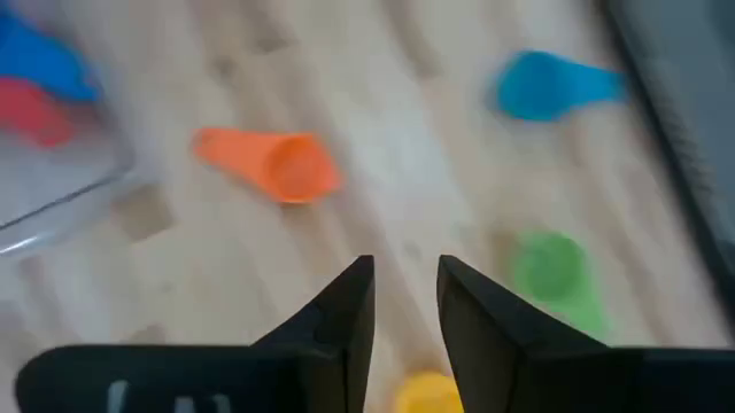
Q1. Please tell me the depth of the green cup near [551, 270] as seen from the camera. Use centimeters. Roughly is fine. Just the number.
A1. 38

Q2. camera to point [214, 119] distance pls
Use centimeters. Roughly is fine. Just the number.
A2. 34

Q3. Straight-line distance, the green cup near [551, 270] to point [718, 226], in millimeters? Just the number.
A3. 209

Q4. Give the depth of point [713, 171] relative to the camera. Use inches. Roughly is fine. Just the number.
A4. 16

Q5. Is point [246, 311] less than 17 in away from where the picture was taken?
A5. yes

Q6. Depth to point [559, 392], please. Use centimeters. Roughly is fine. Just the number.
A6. 5

